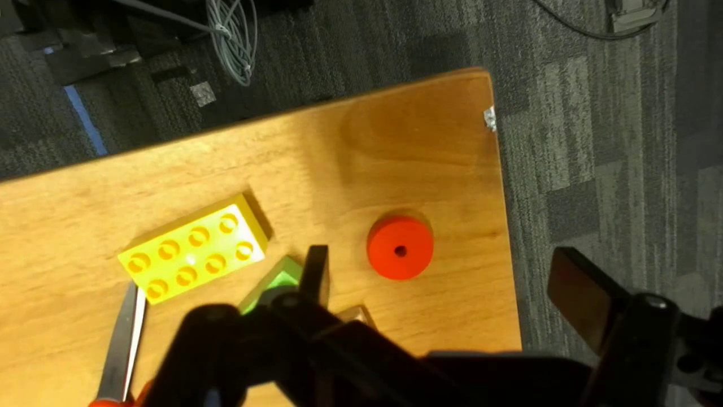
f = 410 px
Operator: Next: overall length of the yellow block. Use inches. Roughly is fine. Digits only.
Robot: 3
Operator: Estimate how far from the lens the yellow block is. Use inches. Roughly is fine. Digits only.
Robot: 8
